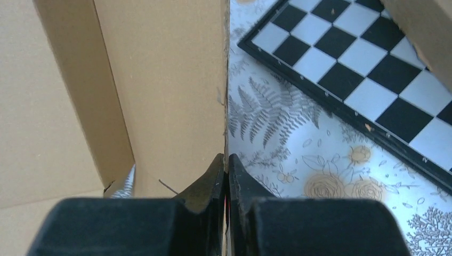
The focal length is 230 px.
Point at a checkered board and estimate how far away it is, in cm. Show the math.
Position in the image: (373, 70)
Endpoints: (344, 119), (404, 34)
Span in the image = sqrt((404 - 344)**2 + (119 - 34)**2) = 104 px
Actual span ~ 11.2 cm
Depth = focal length * actual span / span in the image = 230 * 11.2 / 104 = 24.8 cm
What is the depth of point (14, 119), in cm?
19.9
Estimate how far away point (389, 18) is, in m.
0.253
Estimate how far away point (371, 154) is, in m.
0.242
